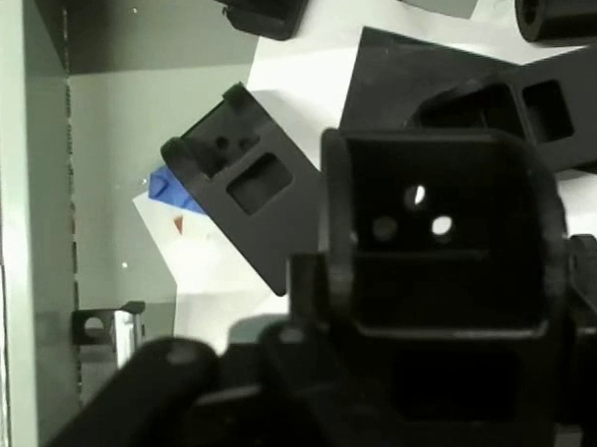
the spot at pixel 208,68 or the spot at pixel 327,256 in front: the spot at pixel 327,256
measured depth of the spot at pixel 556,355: 14 cm
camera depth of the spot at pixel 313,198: 28 cm
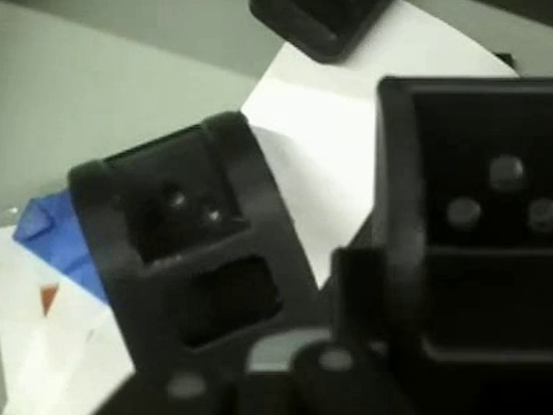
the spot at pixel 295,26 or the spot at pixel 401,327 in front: the spot at pixel 401,327
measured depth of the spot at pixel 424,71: 27 cm
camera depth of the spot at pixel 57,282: 26 cm
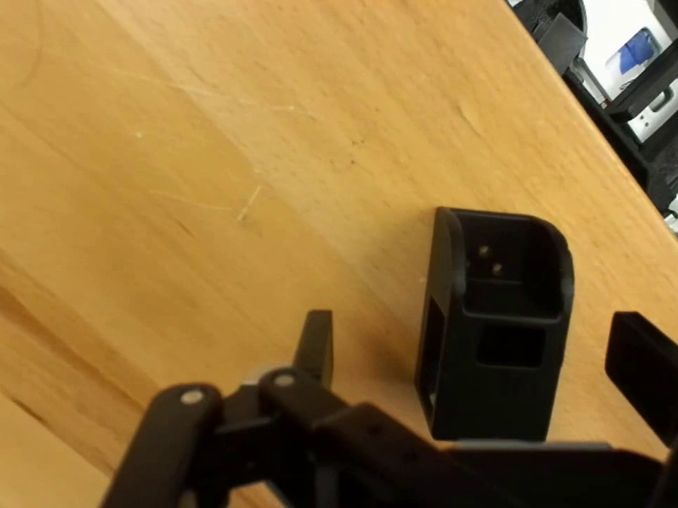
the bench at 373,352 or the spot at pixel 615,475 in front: the spot at pixel 615,475
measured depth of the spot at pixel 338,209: 21 cm
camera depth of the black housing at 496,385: 18 cm
